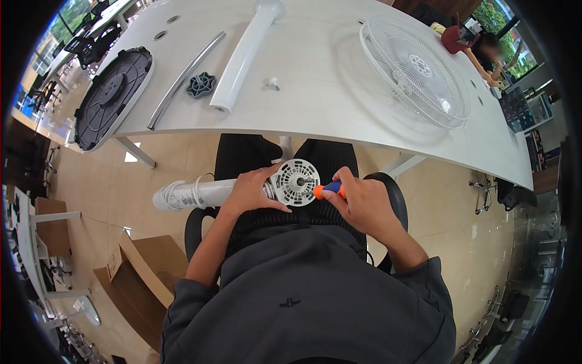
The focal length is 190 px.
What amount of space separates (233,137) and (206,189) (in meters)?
0.27

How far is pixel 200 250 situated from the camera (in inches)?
14.53

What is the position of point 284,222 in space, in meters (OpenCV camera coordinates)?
(-0.011, 0.093, 0.441)

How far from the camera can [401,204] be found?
1.526ft

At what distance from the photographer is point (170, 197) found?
1.472 feet

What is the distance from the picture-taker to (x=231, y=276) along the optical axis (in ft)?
1.10

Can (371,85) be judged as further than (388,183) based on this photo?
No

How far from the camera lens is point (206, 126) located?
0.37 metres

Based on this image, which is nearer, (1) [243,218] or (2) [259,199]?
(2) [259,199]

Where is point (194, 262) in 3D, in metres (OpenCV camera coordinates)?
(-0.218, 0.182, 0.361)

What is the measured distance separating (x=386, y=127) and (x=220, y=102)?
15.51 inches

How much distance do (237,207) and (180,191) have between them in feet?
0.66

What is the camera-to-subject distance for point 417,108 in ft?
1.14

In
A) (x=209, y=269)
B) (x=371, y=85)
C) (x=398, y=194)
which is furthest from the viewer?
(x=398, y=194)

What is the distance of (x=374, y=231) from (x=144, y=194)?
1.44 m

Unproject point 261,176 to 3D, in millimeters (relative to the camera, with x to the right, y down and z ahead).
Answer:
(-60, -14, 410)

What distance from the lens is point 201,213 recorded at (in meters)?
0.48

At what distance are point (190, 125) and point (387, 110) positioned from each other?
49.3cm

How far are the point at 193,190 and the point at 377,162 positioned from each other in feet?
4.15

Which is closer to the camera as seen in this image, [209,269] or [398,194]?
[209,269]

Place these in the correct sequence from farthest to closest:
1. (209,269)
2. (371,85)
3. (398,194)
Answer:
1. (398,194)
2. (371,85)
3. (209,269)

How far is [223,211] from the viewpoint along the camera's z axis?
38.6cm

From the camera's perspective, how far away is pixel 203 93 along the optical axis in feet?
1.20
